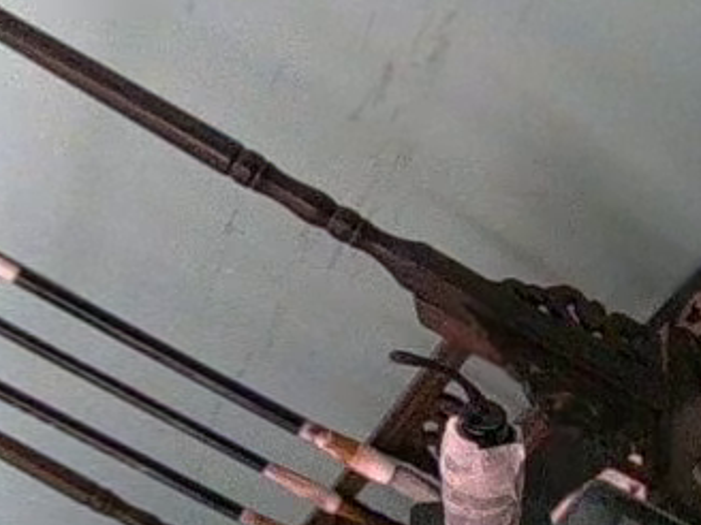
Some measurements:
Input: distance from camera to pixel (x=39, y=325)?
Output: ~589 millimetres.
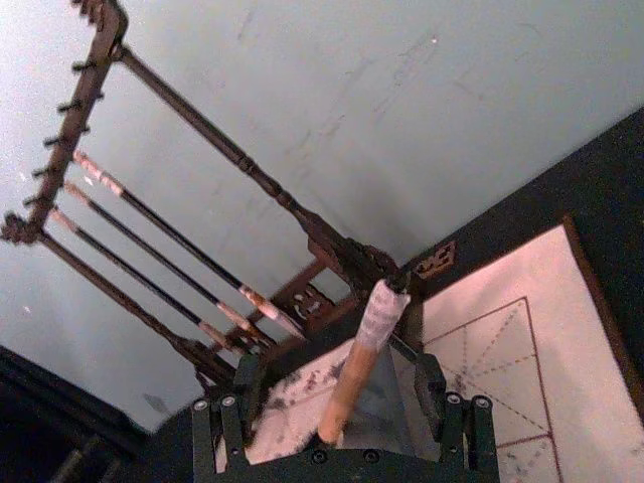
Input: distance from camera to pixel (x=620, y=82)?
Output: ~304 millimetres.
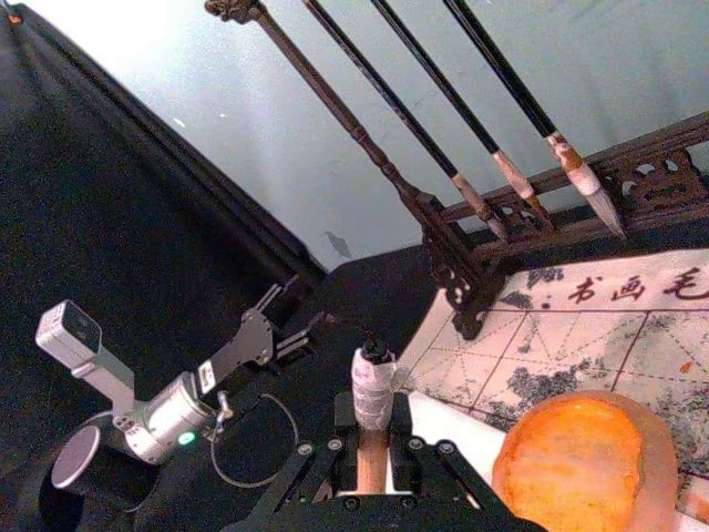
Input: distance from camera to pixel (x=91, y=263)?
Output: ~868 millimetres.
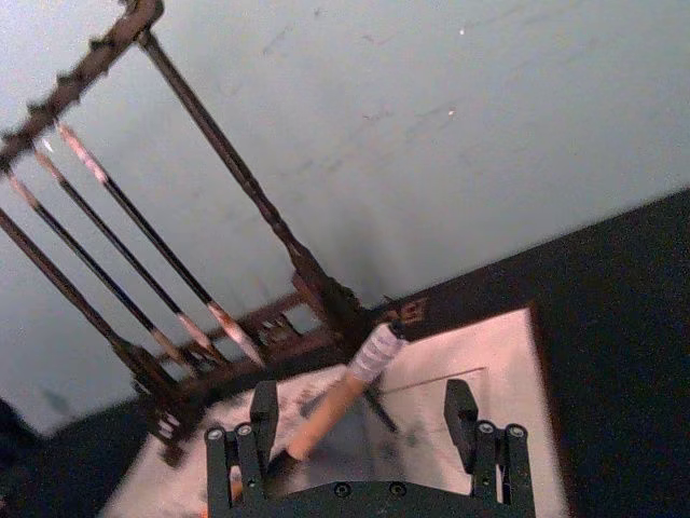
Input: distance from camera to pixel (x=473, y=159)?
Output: ~385 millimetres.
